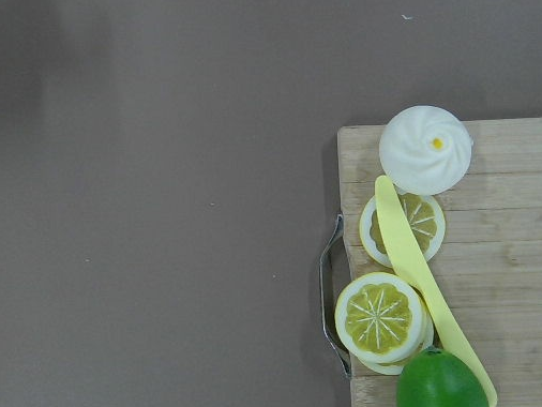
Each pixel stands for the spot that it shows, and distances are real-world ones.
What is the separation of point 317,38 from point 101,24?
16.5cm

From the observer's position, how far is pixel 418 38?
369 millimetres

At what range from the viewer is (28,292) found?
0.367 meters

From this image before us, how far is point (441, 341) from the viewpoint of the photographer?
0.338 m

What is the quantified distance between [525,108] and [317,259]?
189 millimetres

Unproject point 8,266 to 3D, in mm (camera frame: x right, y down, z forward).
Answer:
(-196, 47, 368)

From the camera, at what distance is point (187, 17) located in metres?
0.372

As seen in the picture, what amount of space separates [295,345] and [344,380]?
0.043 m

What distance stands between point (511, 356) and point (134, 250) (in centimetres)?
27.6

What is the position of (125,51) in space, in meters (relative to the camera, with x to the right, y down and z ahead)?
(-0.110, -0.115, 0.372)

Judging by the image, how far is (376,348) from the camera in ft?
1.090

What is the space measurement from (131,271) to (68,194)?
0.075 m

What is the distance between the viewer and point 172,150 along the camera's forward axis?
370 millimetres

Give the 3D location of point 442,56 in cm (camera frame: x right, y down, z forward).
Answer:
(12.8, -11.0, 36.8)

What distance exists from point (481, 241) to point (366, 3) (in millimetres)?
193

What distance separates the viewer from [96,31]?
37.3 centimetres

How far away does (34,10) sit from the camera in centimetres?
37.3

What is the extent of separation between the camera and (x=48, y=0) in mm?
374
